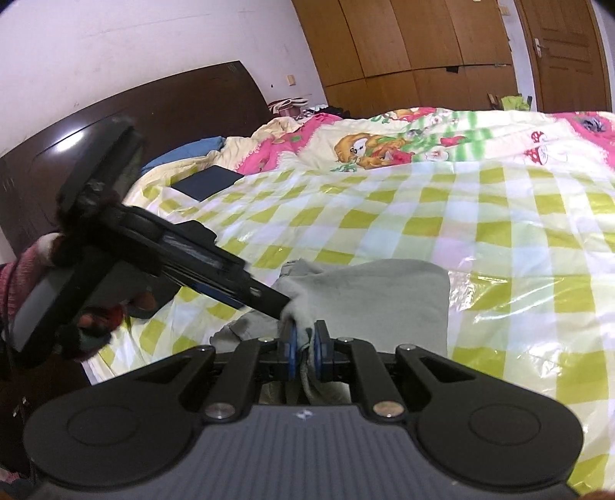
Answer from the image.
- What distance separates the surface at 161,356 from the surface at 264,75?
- 194.0 cm
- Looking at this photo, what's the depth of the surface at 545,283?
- 23.3 cm
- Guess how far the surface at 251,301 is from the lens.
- 18.3 cm
